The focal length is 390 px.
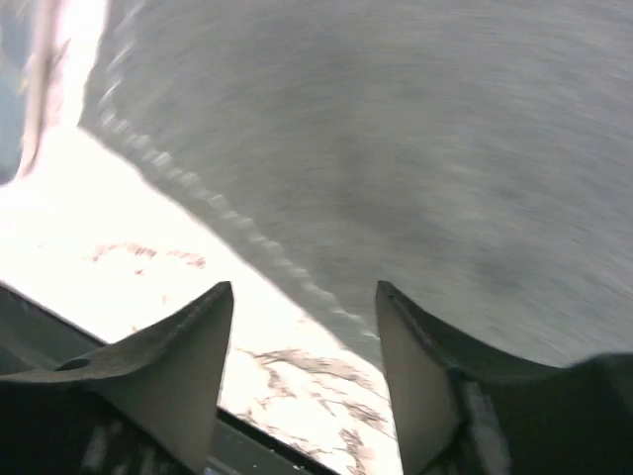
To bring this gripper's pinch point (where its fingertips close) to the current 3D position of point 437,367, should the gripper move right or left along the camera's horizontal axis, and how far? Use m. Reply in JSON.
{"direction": "right", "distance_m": 0.028}

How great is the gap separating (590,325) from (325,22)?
0.645ft

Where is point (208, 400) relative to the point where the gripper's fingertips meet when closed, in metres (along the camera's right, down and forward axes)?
(-0.027, 0.028, -0.035)

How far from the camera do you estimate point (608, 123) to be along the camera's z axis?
162mm

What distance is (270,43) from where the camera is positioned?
195 mm

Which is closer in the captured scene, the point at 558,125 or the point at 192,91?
the point at 558,125

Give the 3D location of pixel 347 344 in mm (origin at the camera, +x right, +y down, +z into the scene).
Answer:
(18, 65, 240)

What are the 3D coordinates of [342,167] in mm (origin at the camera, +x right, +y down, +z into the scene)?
(12, -38, 204)

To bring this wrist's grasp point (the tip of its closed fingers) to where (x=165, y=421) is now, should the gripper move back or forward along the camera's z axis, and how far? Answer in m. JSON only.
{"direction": "back", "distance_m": 0.066}

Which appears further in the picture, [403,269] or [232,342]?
[232,342]

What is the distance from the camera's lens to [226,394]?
28.8 centimetres

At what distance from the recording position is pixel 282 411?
0.276m

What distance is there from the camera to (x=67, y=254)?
295 millimetres

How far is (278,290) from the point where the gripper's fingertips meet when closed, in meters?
0.096

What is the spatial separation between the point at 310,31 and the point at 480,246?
0.136m

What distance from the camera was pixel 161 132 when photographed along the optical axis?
23.2cm

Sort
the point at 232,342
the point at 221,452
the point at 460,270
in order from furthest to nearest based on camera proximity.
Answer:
the point at 221,452 > the point at 232,342 > the point at 460,270

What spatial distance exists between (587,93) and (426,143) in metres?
0.068

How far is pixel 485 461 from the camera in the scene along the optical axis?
0.191 feet

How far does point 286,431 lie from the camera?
11.08 inches

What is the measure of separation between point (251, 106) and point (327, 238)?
83mm

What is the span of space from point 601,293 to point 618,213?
0.130ft

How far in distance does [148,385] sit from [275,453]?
254mm

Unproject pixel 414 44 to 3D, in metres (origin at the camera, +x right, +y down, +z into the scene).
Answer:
(0.043, -0.089, 0.175)

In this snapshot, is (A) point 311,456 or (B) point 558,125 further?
(A) point 311,456

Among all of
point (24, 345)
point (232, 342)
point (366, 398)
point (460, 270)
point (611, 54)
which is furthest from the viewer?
point (24, 345)

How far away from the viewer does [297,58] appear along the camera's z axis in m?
0.194
